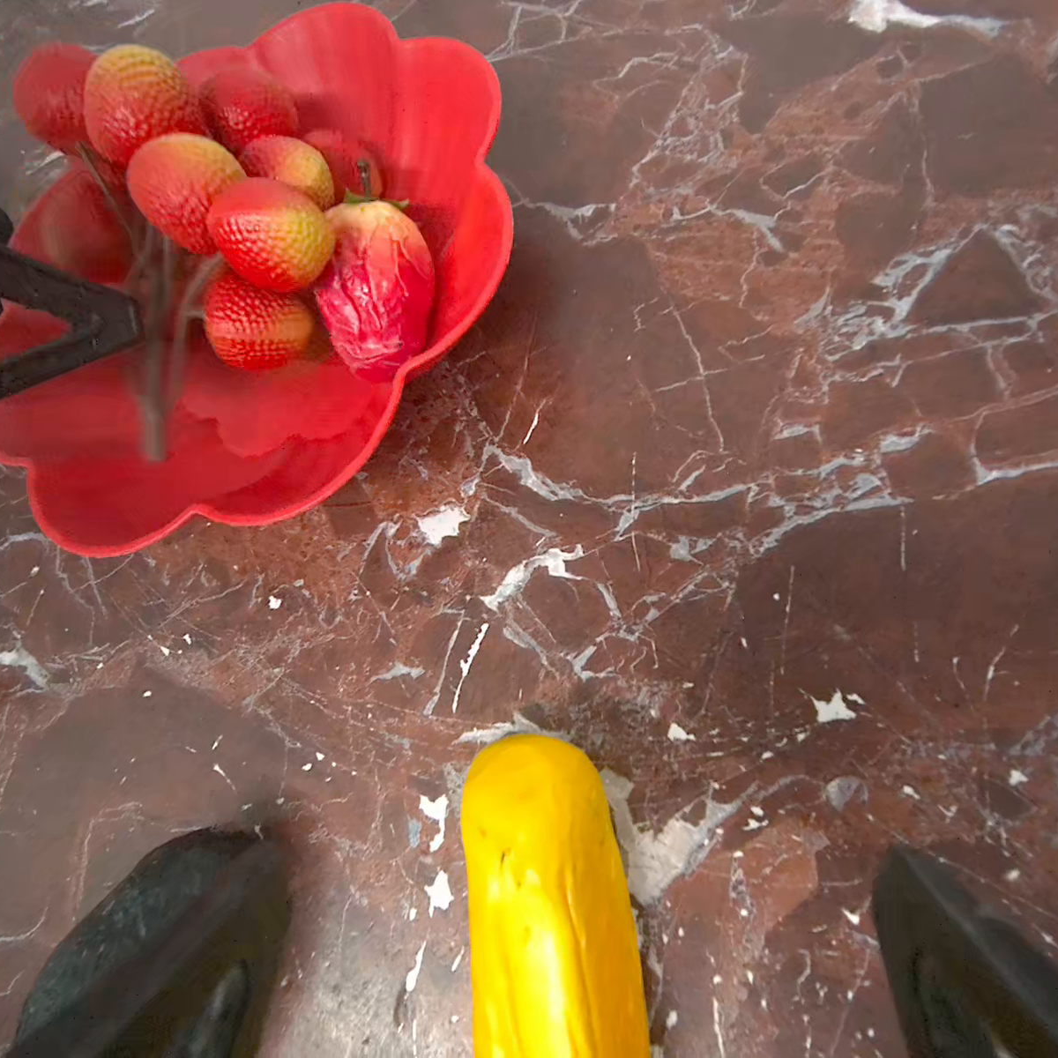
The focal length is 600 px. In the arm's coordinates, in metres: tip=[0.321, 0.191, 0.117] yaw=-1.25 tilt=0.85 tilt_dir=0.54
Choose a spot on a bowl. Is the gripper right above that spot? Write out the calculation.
Bowl: pixel (271, 435)
Where the gripper would land: (649, 821)
Gap right in the picture ≈ -0.166 m
Gap up in the picture ≈ 0.152 m
Picture right, in the arm's axes = (cos(yaw), sin(yaw)) = (cos(-1.25), sin(-1.25)) = (0.315, -0.949)
Picture up, in the arm's axes = (-sin(yaw), cos(yaw)) = (0.949, 0.315)
Move = gap right × picture right + gap up × picture up = -0.166 × (0.315, -0.949) + 0.152 × (0.949, 0.315) = (0.092, 0.205) m
New position = tip + move = (0.321, 0.191) + (0.092, 0.205) = (0.413, 0.396) m
Length of the move = √(0.092² + 0.205²) = 0.225 m
Lined up (within 0.02 m)? 0.225 ≥ 0.02, so no
